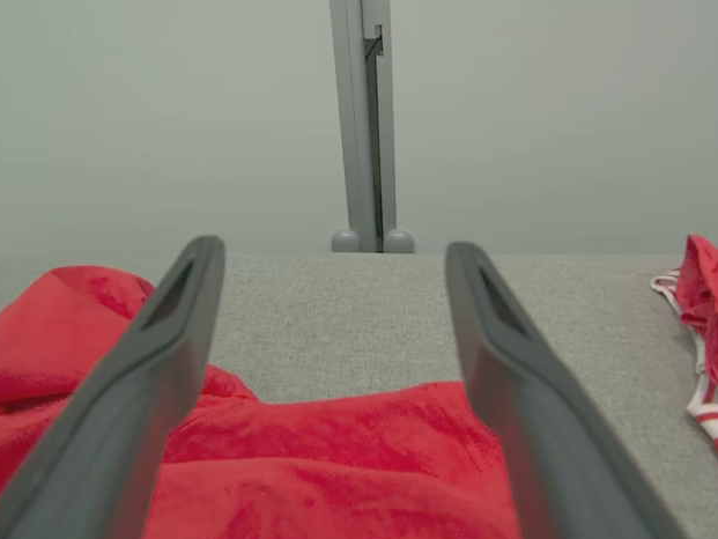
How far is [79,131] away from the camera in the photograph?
0.743m

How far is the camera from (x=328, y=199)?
2.433 ft

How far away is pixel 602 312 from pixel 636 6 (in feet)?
1.311

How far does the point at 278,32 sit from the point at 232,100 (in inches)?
4.05

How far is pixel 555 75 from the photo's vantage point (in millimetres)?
624

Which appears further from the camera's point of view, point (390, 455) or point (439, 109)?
point (439, 109)

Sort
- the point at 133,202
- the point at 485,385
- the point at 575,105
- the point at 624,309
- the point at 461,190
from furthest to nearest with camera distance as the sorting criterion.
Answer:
the point at 133,202
the point at 461,190
the point at 575,105
the point at 624,309
the point at 485,385

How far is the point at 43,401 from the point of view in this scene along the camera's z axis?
0.251m

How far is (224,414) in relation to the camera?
256mm

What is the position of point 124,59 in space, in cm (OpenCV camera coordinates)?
(-29.5, -26.4, 68.3)

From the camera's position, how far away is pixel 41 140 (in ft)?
2.492

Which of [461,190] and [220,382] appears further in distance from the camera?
[461,190]

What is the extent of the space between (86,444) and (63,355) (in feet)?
0.710

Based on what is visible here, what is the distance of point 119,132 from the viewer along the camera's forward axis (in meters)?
0.735

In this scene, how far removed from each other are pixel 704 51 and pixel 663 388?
1.541ft

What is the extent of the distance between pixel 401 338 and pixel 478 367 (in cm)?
25.0

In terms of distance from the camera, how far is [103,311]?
0.922 ft

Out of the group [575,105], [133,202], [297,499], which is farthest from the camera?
[133,202]

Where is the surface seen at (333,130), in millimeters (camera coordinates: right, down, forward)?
(-32, -174, 692)

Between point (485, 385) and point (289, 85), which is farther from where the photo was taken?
point (289, 85)

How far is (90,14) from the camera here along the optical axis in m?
0.660

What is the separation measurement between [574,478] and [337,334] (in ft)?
0.920

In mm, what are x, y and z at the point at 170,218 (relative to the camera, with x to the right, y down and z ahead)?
(-266, -75, 791)
